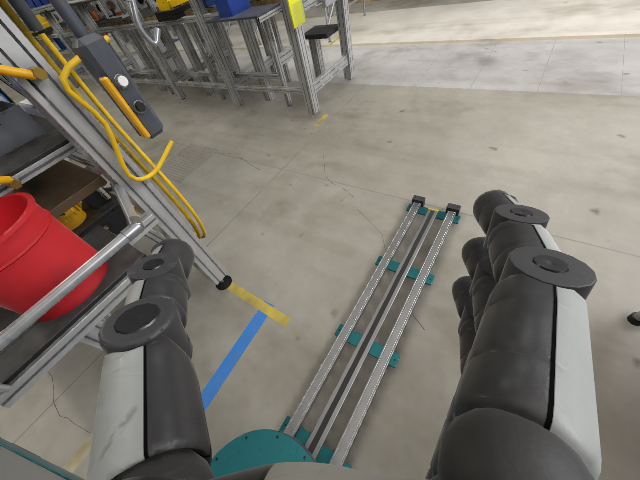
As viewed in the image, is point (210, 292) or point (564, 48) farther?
point (564, 48)

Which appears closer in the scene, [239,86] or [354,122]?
[354,122]

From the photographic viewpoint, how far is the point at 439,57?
2.954 meters

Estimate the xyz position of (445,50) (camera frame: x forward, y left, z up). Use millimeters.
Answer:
(3036, -1396, 2107)

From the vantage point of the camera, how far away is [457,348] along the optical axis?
3.761 feet

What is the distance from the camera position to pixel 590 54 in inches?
93.51

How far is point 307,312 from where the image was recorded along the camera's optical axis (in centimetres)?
138.8

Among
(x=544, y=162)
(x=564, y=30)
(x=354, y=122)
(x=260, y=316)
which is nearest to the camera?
(x=260, y=316)

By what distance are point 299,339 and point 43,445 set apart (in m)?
1.247

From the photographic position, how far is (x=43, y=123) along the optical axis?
3.450 feet

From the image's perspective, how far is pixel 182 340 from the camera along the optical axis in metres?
0.092

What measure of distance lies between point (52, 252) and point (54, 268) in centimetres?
4.3

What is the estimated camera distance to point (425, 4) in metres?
4.257

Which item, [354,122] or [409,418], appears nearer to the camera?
[409,418]

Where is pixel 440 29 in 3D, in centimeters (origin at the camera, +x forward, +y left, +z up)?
(346.4, -152.9, 267.1)

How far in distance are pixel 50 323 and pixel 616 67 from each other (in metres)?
3.786

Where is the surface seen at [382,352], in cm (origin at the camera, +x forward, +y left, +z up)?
(115.9, -26.5, -47.8)

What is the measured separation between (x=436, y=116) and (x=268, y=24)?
1673mm

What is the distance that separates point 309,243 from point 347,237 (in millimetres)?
235

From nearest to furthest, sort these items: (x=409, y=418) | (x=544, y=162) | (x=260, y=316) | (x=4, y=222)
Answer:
(x=4, y=222) < (x=409, y=418) < (x=260, y=316) < (x=544, y=162)

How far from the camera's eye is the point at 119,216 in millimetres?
1569

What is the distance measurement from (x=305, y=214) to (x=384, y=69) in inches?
89.10

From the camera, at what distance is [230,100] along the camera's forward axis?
11.155 ft
